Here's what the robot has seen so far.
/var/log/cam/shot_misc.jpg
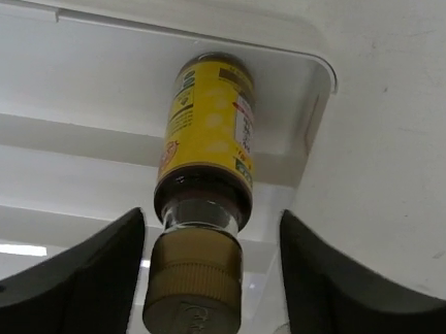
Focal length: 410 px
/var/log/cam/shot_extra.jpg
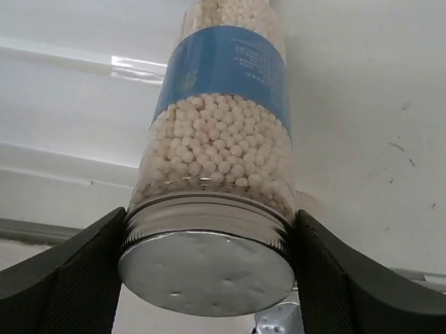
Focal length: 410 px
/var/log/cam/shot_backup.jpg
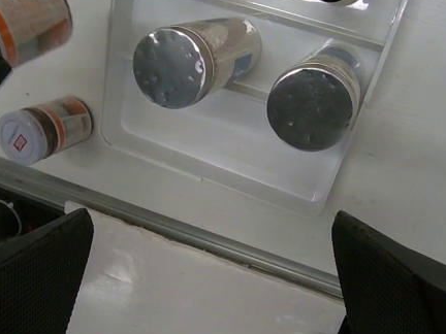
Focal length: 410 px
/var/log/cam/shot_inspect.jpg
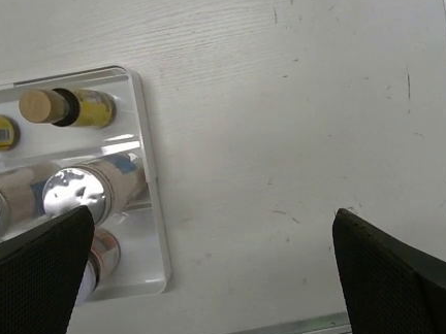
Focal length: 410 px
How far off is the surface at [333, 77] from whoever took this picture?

Approx. 46.9 cm.

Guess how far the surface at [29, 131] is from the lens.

Approx. 49.3 cm.

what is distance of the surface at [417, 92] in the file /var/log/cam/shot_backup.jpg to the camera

Approx. 37.6 cm.

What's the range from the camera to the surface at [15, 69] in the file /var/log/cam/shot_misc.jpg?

Approx. 23.3 cm.

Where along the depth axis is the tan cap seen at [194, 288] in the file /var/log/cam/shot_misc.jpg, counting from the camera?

Approx. 10.5 cm.

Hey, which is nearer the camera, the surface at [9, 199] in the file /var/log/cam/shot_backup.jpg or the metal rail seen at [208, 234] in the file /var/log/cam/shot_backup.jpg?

The metal rail seen at [208, 234] in the file /var/log/cam/shot_backup.jpg.

